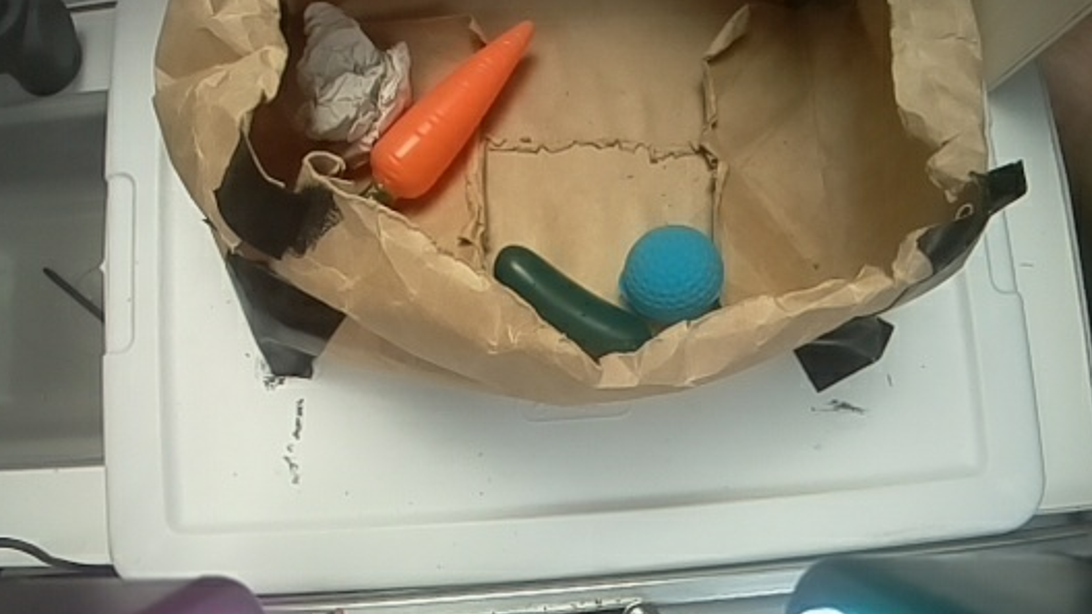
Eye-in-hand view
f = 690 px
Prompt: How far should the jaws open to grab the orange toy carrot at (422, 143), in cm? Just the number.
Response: 2.3

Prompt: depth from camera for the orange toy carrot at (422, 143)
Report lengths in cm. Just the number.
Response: 28.2

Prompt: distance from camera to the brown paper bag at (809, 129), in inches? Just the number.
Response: 11.5

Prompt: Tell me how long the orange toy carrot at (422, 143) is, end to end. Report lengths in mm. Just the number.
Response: 94

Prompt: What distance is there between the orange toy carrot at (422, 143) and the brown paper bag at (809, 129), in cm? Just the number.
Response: 16.8

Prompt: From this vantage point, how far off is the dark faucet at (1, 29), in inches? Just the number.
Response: 11.9

